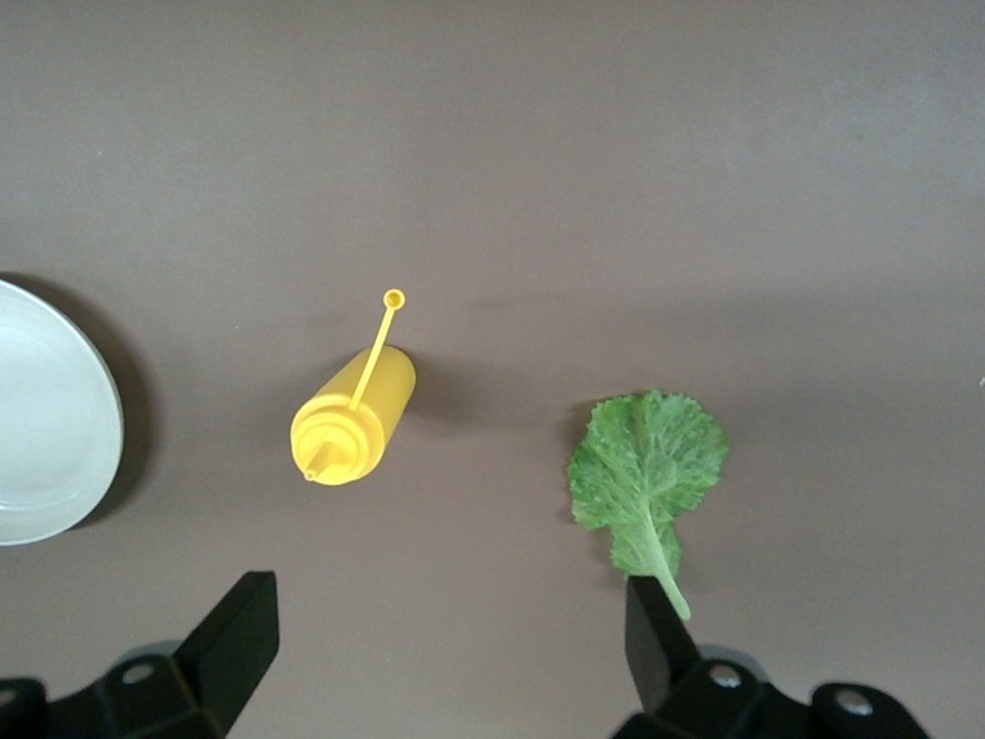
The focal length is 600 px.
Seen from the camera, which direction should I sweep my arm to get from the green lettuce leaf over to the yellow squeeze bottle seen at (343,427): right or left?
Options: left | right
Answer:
left
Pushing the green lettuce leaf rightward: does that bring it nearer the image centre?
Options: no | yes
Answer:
no
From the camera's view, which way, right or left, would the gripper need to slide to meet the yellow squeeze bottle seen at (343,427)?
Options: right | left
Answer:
left
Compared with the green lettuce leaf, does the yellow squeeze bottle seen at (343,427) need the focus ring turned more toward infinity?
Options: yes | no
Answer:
no
